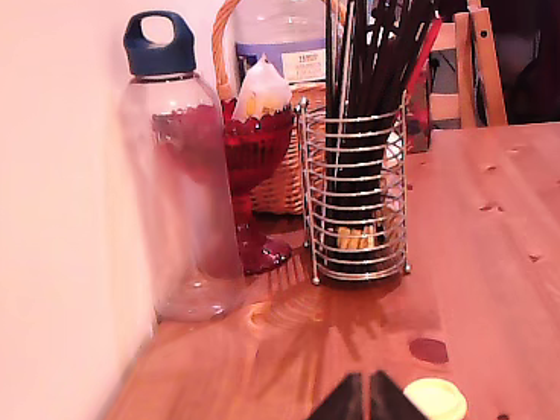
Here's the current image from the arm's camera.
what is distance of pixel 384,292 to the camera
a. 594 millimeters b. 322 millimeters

a

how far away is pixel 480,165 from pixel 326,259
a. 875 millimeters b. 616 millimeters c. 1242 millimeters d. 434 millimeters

d

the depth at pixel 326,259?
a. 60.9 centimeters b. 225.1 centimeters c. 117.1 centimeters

a

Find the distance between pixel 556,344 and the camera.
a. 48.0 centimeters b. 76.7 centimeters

a

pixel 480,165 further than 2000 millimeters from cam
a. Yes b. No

b

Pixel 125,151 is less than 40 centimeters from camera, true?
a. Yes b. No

b

